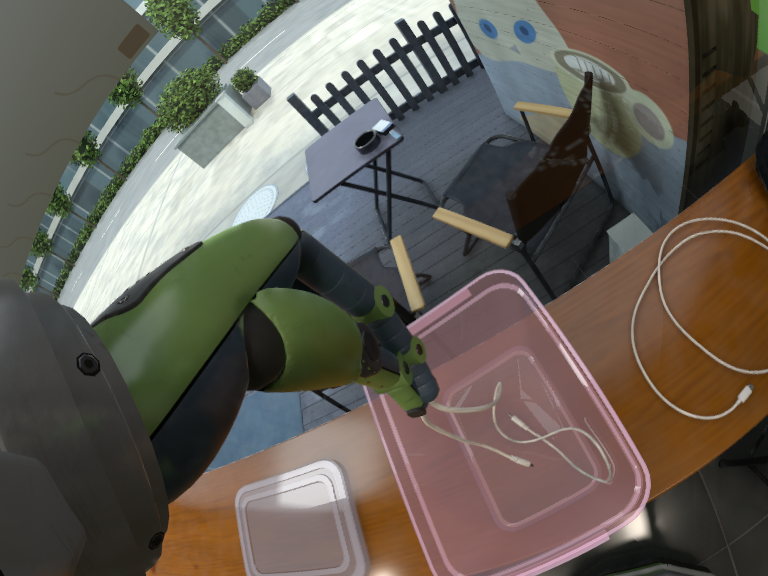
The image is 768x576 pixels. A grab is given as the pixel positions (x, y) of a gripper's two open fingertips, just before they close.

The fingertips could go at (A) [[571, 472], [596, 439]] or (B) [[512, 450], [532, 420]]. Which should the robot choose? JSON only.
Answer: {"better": "B", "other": "off_balance"}

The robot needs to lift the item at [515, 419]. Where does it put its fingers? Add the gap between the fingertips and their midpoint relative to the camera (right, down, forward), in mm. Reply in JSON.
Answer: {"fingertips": [[546, 456], [563, 421]], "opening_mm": 46, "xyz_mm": [204, 180, 363]}

